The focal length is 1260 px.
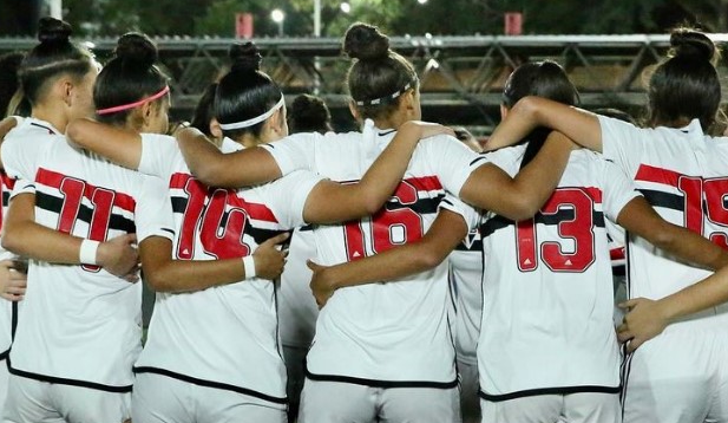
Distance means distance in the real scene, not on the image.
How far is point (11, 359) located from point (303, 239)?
1.23 metres

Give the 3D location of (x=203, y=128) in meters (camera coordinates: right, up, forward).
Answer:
(-0.68, 0.35, 5.38)

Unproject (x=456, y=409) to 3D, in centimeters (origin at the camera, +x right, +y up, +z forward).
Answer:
(30, -65, 410)

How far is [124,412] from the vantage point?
426 centimetres

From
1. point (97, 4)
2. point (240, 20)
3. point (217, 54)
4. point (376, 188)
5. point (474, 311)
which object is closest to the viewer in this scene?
point (376, 188)

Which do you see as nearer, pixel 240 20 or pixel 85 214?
pixel 85 214

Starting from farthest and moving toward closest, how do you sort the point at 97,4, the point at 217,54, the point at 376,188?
the point at 97,4 → the point at 217,54 → the point at 376,188

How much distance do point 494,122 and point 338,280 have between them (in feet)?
57.5

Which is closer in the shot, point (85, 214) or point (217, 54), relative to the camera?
point (85, 214)

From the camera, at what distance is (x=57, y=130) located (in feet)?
14.9

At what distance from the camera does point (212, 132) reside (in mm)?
4843

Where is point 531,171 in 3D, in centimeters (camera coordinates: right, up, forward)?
(53, 12, 394)

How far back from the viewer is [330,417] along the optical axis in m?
4.02

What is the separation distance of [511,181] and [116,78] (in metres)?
1.37

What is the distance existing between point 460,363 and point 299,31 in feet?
130

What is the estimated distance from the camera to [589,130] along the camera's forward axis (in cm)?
400

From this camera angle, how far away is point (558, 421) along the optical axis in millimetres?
4049

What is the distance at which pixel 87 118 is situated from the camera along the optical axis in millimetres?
4341

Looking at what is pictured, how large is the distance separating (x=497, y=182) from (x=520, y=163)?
0.23 metres

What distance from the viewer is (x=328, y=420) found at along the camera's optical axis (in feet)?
13.2

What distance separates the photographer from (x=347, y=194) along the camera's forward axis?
391cm

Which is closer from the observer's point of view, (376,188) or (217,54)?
(376,188)

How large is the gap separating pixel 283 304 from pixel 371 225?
51.1 inches
